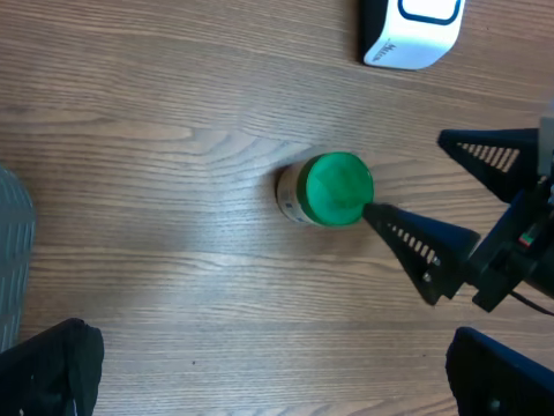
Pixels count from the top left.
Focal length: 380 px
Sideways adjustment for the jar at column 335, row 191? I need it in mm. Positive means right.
57
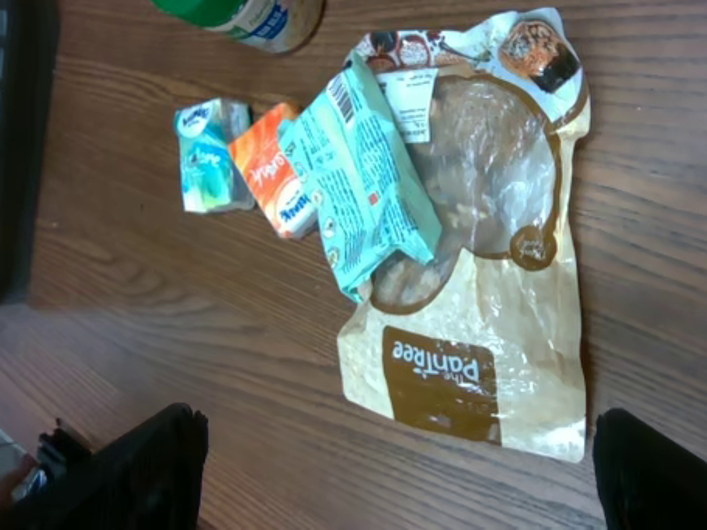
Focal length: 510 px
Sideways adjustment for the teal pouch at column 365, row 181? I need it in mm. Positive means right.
-24
